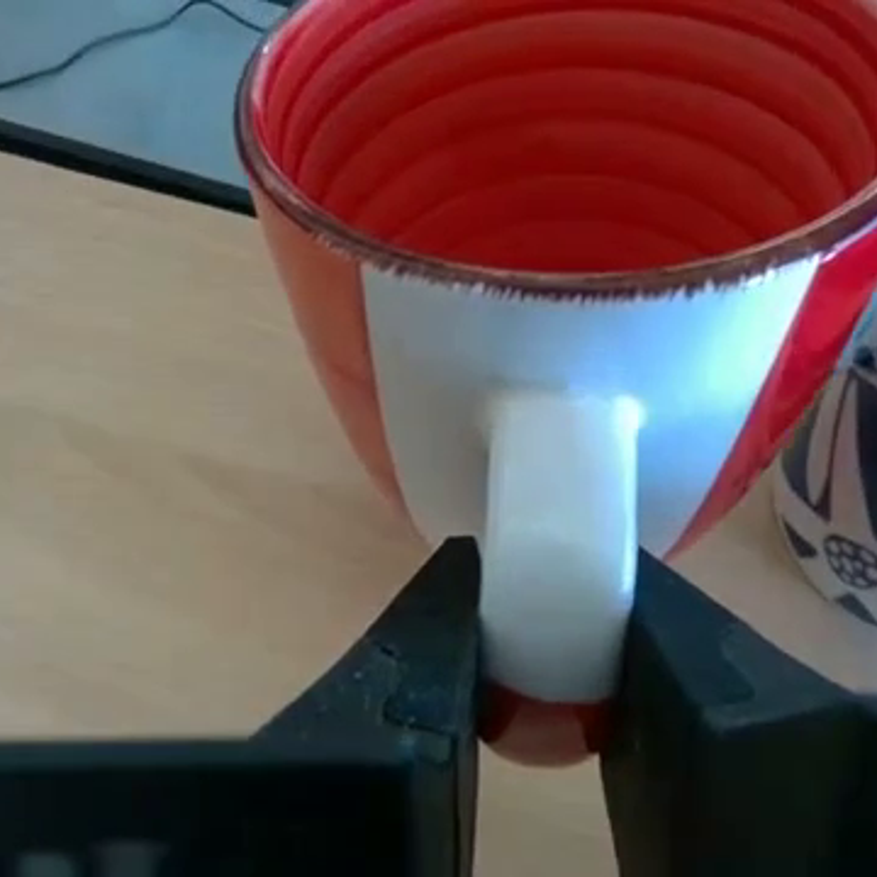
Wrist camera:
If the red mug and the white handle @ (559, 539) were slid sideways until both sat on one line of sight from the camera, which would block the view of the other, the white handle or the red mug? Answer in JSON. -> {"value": "the white handle"}
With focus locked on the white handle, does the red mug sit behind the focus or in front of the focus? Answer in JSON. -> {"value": "behind the focus"}
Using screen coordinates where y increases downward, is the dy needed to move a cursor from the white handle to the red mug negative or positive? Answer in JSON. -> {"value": "negative"}
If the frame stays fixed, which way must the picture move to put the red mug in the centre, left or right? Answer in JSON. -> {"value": "left"}
